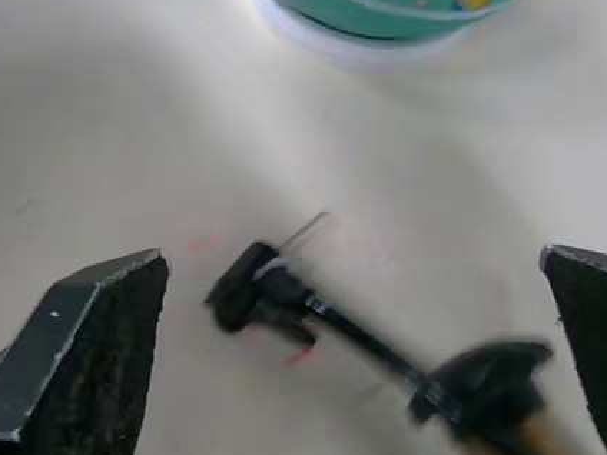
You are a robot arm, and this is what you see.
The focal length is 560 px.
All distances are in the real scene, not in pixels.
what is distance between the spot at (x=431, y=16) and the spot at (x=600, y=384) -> About 7.9 inches.
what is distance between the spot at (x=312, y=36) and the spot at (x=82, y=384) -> About 9.9 inches.
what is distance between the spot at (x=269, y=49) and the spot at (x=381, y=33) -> About 2.3 inches.
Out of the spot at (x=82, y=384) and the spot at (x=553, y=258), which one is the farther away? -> The spot at (x=553, y=258).
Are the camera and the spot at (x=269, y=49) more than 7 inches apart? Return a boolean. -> True
